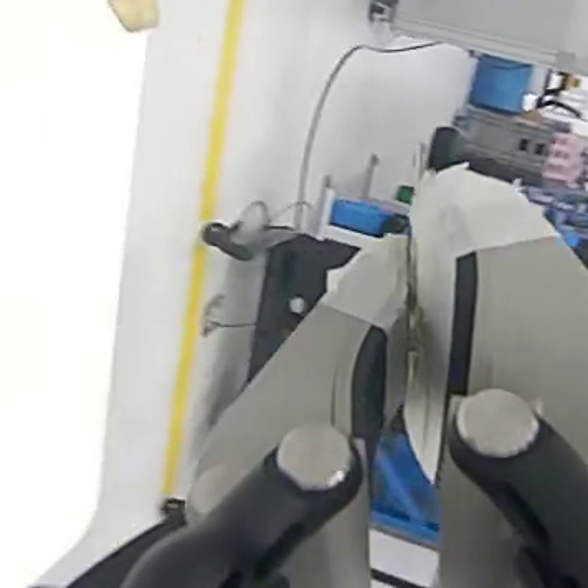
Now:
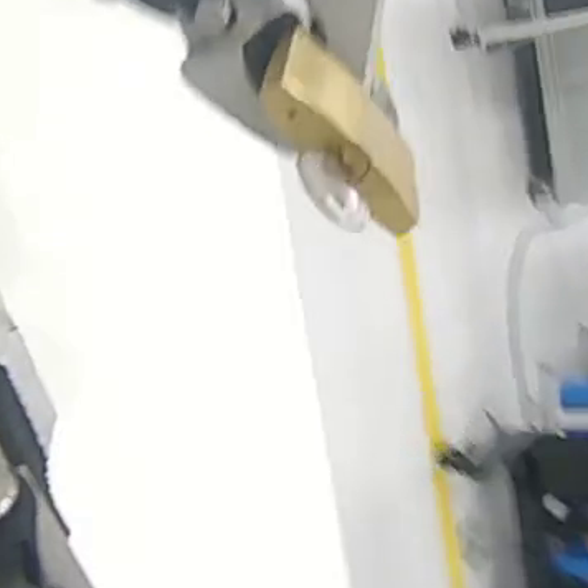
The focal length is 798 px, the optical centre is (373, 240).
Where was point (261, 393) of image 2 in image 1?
[74, 91]
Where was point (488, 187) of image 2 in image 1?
out of view
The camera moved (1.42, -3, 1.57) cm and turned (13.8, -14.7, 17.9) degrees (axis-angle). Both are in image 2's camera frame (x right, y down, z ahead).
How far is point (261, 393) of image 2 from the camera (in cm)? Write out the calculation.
In image 1: (74, 91)
Lens distortion: too large to triangulate
Depth ≈ 54.0 cm
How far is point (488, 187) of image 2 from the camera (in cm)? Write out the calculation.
In image 1: out of view, so can't triangulate
Depth ≈ 295.5 cm
